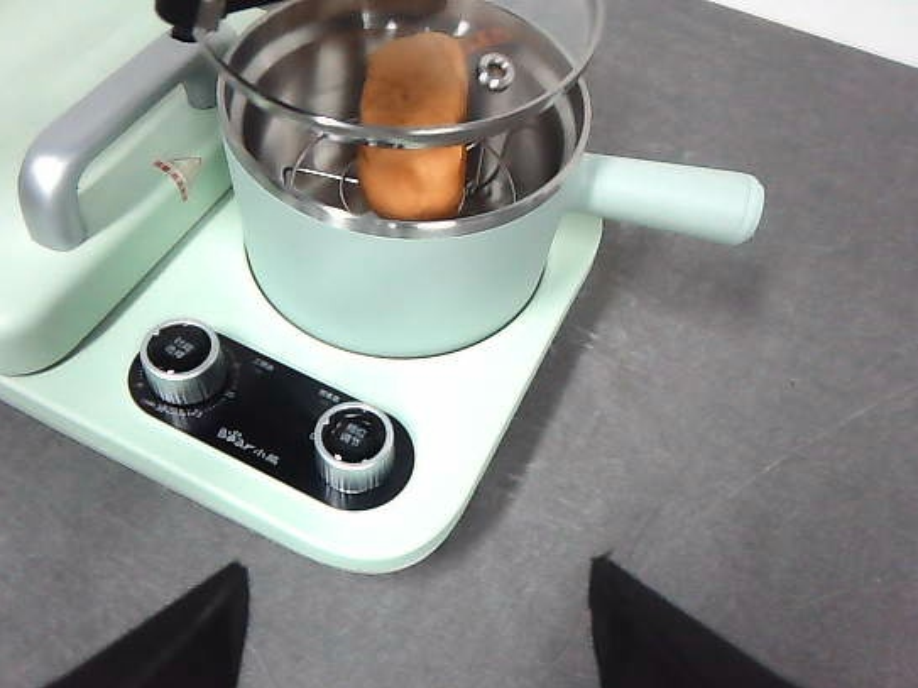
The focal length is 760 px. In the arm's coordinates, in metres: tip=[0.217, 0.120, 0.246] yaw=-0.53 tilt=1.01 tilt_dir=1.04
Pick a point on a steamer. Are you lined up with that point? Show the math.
Steamer: pixel (399, 252)
Where the gripper would land if lowered straight down: below the picture
Offset right in the picture ≈ -0.008 m
Offset up in the picture ≈ 0.172 m
Picture right, in the arm's axes = (cos(yaw), sin(yaw)) = (cos(-0.53), sin(-0.53)) = (0.863, -0.506)
Picture up, in the arm's axes = (-sin(yaw), cos(yaw)) = (0.506, 0.863)
Move = offset right × picture right + offset up × picture up = -0.008 × (0.863, -0.506) + 0.172 × (0.506, 0.863) = (0.080, 0.152) m
Goal = tip + move = (0.217, 0.120) + (0.080, 0.152) = (0.297, 0.272) m
Distance to move = √(0.080² + 0.152²) = 0.172 m
Lined up (within 0.02 m)? 0.172 ≥ 0.02, so no
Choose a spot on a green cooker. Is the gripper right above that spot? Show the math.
Green cooker: pixel (448, 448)
Where the gripper would land if lowered straight down: below the picture
Offset right in the picture ≈ 0.013 m
Offset up in the picture ≈ 0.132 m
Picture right, in the arm's axes = (cos(yaw), sin(yaw)) = (cos(-0.53), sin(-0.53)) = (0.863, -0.506)
Picture up, in the arm's axes = (-sin(yaw), cos(yaw)) = (0.506, 0.863)
Move = offset right × picture right + offset up × picture up = 0.013 × (0.863, -0.506) + 0.132 × (0.506, 0.863) = (0.078, 0.107) m
Goal = tip + move = (0.217, 0.120) + (0.078, 0.107) = (0.295, 0.227) m
Distance to move = √(0.078² + 0.107²) = 0.132 m
Lined up (within 0.02 m)? 0.132 ≥ 0.02, so no
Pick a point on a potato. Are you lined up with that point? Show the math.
Potato: pixel (415, 180)
Where the gripper would land if lowered straight down: below the picture
Offset right in the picture ≈ -0.002 m
Offset up in the picture ≈ 0.221 m
Picture right, in the arm's axes = (cos(yaw), sin(yaw)) = (cos(-0.53), sin(-0.53)) = (0.863, -0.506)
Picture up, in the arm's axes = (-sin(yaw), cos(yaw)) = (0.506, 0.863)
Move = offset right × picture right + offset up × picture up = -0.002 × (0.863, -0.506) + 0.221 × (0.506, 0.863) = (0.110, 0.192) m
Goal = tip + move = (0.217, 0.120) + (0.110, 0.192) = (0.327, 0.312) m
Distance to move = √(0.110² + 0.192²) = 0.221 m
Lined up (within 0.02 m)? 0.221 ≥ 0.02, so no
